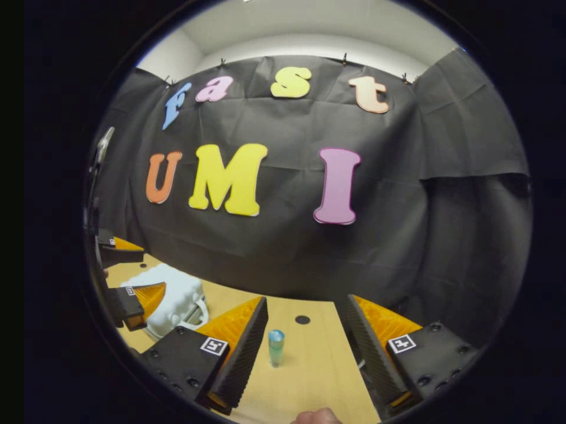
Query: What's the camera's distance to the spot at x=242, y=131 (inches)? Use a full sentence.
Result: The estimated depth of the spot at x=242, y=131 from the camera is 32.1 in.
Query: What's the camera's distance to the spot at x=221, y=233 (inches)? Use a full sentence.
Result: The estimated depth of the spot at x=221, y=233 from the camera is 32.5 in.
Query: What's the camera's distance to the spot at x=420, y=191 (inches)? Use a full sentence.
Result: The estimated depth of the spot at x=420, y=191 from the camera is 29.6 in.
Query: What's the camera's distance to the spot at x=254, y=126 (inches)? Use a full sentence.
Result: The estimated depth of the spot at x=254, y=126 from the camera is 31.9 in.
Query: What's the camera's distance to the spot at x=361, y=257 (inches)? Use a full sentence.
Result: The estimated depth of the spot at x=361, y=257 from the camera is 30.0 in.
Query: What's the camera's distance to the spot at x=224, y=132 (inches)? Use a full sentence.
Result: The estimated depth of the spot at x=224, y=132 from the camera is 32.7 in.
